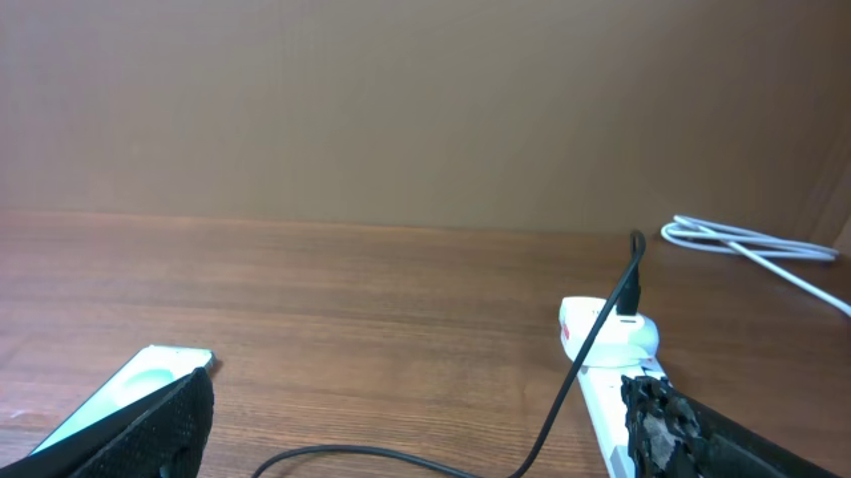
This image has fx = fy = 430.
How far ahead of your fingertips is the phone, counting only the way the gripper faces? 20.7cm
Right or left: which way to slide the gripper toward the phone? left
